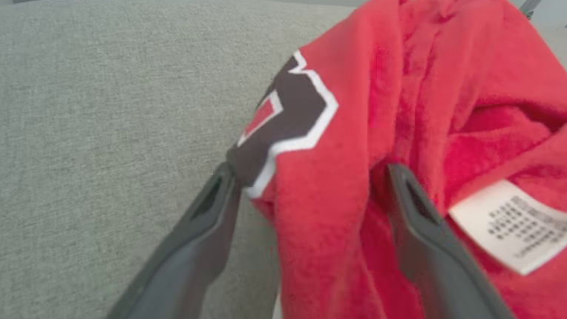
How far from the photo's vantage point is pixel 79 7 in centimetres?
23.5

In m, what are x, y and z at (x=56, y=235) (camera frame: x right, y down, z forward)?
(-0.087, 0.029, 0.146)

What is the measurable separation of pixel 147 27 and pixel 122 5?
0.032 meters

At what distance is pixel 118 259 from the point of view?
144mm

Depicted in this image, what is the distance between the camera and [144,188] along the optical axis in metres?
0.162

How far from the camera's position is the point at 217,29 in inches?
9.69

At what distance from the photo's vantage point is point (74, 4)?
236 mm

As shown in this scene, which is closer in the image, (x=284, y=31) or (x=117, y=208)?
(x=117, y=208)

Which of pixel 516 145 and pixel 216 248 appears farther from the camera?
pixel 516 145

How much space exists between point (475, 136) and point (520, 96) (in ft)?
0.084

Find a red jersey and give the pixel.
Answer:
(438, 113)

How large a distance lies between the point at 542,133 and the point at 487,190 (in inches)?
1.33

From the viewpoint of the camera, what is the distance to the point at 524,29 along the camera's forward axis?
0.143m

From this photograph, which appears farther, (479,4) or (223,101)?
(223,101)

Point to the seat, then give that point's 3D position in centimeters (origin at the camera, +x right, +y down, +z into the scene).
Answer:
[30, 113], at (-11.8, -2.1, 17.7)

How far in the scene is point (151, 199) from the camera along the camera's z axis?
160 millimetres

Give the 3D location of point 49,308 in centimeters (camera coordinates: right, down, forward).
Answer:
(-8.1, 5.2, 13.1)

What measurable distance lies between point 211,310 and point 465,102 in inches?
4.70

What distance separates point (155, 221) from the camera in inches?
6.09
